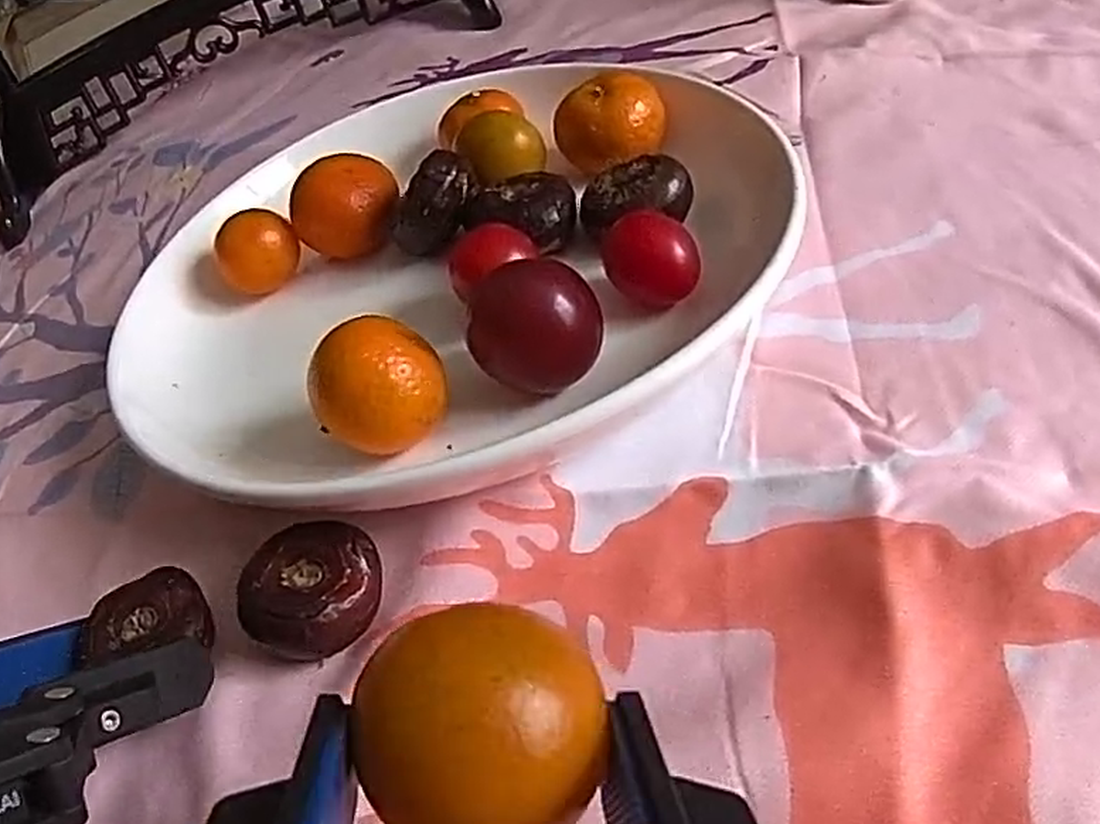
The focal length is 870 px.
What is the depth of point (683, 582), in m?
0.210
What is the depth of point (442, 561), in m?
0.235
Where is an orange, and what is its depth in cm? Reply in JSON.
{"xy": [477, 715], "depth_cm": 10.6}
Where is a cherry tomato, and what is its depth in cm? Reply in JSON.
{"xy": [650, 255], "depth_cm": 25.4}
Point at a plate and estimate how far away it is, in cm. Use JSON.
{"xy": [201, 370], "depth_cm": 31.7}
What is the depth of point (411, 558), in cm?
23.9
